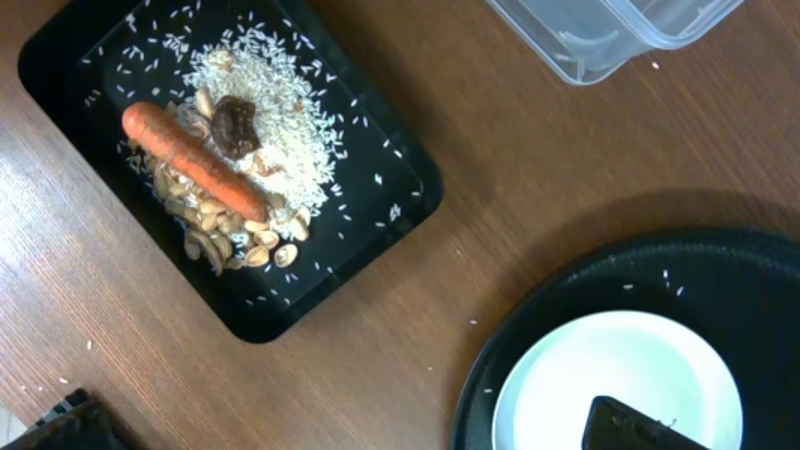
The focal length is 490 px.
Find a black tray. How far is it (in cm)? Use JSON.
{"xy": [72, 56], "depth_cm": 36.4}
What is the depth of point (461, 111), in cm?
36.7
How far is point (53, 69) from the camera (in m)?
0.359
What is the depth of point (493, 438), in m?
0.378
